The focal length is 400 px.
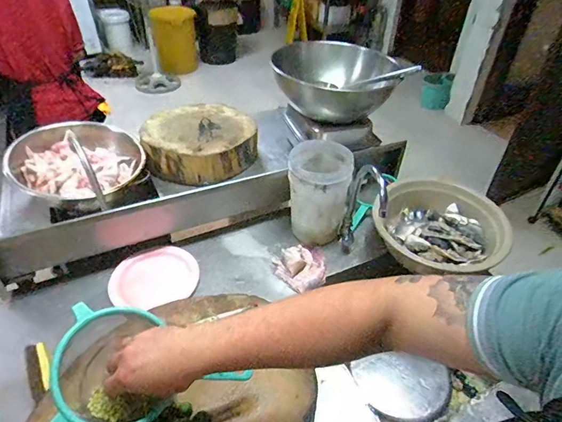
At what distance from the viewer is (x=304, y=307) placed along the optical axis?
435 millimetres

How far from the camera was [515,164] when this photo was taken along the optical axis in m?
1.065

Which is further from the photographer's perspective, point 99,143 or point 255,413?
point 99,143

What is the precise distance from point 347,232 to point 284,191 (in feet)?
0.685

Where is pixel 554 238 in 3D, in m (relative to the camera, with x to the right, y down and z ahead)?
(0.836, 0.084, 1.223)

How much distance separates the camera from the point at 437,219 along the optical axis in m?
1.173

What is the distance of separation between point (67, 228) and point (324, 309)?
0.753 metres

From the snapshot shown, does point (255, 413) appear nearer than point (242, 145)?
Yes

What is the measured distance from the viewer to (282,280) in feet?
3.313

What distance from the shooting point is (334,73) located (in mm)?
1466

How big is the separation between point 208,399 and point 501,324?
1.384ft

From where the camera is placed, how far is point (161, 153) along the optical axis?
47.07 inches

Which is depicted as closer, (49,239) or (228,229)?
(49,239)

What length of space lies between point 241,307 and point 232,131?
74.7cm

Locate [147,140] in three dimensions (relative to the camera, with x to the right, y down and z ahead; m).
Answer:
(-0.409, -0.216, 1.230)

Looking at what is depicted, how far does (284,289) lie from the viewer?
1000mm

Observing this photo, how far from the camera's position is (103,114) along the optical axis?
1.665 m

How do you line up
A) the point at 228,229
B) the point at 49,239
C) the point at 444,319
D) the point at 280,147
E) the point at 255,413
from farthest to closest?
the point at 280,147 > the point at 228,229 > the point at 49,239 > the point at 255,413 > the point at 444,319

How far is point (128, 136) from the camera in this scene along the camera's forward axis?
127.4 centimetres

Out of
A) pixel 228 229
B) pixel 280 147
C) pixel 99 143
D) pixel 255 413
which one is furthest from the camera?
pixel 280 147

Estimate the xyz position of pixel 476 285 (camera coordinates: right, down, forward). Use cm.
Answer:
(18.2, 6.9, 37.2)

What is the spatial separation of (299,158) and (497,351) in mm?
803

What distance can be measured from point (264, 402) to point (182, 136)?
89.4 centimetres
